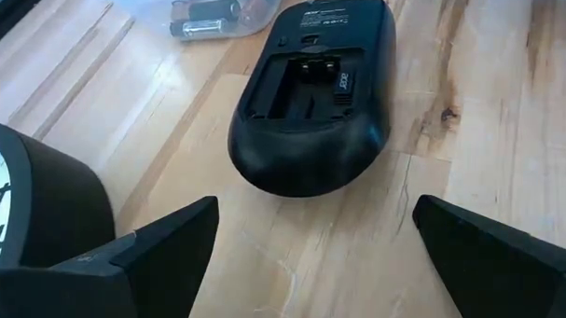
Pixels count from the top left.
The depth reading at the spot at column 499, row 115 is 0.12 metres.
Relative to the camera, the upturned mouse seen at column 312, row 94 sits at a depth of 0.12 metres.
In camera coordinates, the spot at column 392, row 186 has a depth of 0.12 metres.
